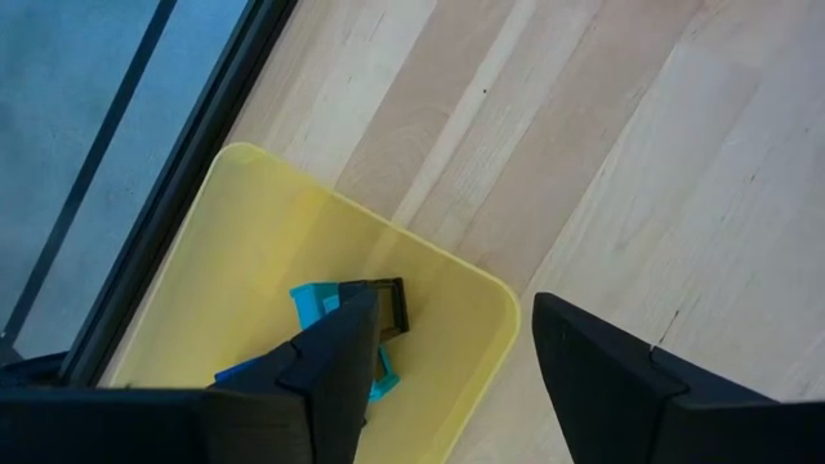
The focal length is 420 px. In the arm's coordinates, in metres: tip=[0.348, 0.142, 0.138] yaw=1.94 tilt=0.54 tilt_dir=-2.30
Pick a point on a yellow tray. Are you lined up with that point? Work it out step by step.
Yellow tray: pixel (276, 233)
Spot straight below the gripper: (499, 297)
Offset right in the image: about -0.153 m
Offset up in the image: about 0.044 m
Image right, in the arm's axes = (cos(yaw), sin(yaw)) = (cos(1.94), sin(1.94)) = (-0.361, 0.933)
Image up, in the arm's axes = (-sin(yaw), cos(yaw)) = (-0.933, -0.361)
Move = offset right * image right + offset up * image up = -0.153 * (-0.361, 0.933) + 0.044 * (-0.933, -0.361) = (0.014, -0.159) m
Goal = tip + move = (0.348, 0.142) + (0.014, -0.159) = (0.362, -0.017) m
Length of the move = sqrt(0.014^2 + (-0.159)^2) = 0.160 m
Lined up (within 0.02 m)? 0.160 >= 0.02, so no
